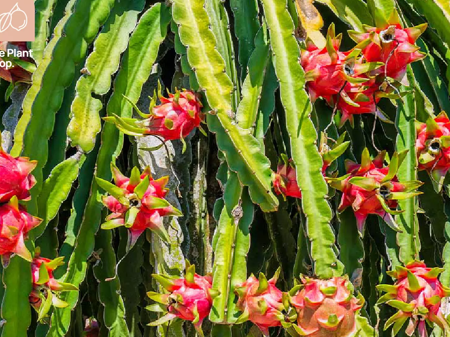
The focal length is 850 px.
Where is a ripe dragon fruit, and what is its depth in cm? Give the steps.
Location: (165, 116)
Endpoints: (106, 120), (200, 108)
Size in the image = √((200 - 106)² + (120 - 108)²) = 95 px
True size ≈ 15.0 cm
Distance = focal length × true size / size in the image = 850 × 15.0 / 95 = 134.2 cm
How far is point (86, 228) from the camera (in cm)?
133.1
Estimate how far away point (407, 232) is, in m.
1.394
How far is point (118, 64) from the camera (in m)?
1.407
